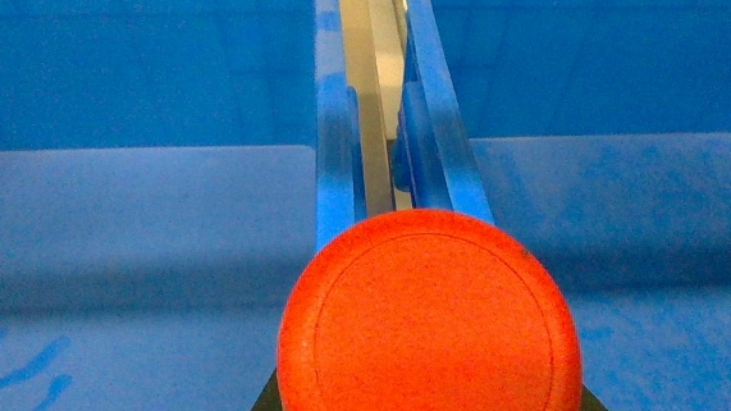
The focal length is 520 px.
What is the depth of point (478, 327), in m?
0.063
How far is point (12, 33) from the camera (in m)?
0.350
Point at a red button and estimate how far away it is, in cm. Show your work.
Location: (429, 354)
Endpoints: (278, 352), (580, 352)
Size in pixels = 580 - 278 = 302 px
Physical size: about 3.7 cm
Depth = focal length * physical size / size in pixels = 520 * 3.7 / 302 = 6.4 cm
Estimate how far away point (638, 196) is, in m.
0.428
